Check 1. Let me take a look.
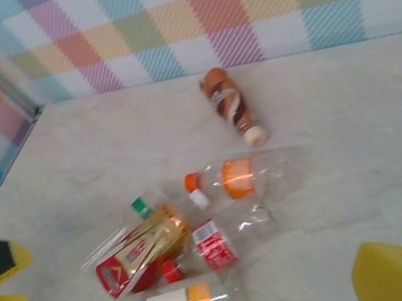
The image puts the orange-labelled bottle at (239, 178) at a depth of 49.3cm.
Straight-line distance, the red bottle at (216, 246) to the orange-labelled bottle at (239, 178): 9.6cm.
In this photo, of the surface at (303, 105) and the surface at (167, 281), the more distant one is the surface at (303, 105).
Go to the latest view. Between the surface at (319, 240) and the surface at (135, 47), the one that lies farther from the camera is the surface at (135, 47).
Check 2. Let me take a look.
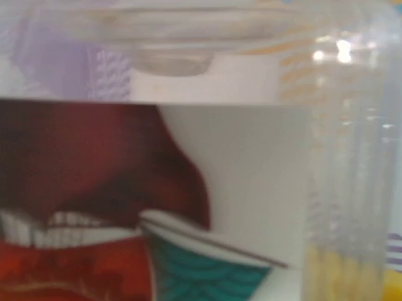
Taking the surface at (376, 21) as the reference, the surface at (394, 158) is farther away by 2.7cm.
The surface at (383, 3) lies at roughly 16.5cm from the camera.
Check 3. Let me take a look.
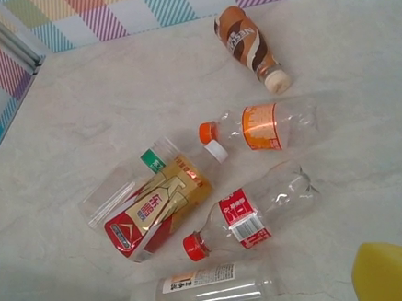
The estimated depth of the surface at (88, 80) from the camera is 75.1cm.
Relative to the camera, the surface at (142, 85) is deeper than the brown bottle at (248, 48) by 14.3cm.
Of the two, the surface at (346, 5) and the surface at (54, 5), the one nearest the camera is the surface at (346, 5).
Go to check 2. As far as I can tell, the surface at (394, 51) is 17.3cm from the camera.
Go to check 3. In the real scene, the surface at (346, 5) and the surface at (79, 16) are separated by 54.0cm, point to point.
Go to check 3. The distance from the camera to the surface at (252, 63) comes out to 52.2cm.
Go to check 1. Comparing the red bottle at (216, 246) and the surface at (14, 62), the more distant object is the surface at (14, 62).
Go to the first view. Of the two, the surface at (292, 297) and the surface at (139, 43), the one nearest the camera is the surface at (292, 297).
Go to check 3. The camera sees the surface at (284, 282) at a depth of 40.2cm.
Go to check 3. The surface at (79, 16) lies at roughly 76.5cm from the camera.
